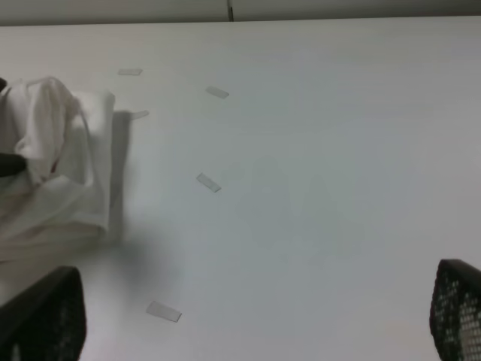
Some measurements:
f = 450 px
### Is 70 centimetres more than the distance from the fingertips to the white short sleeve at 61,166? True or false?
true

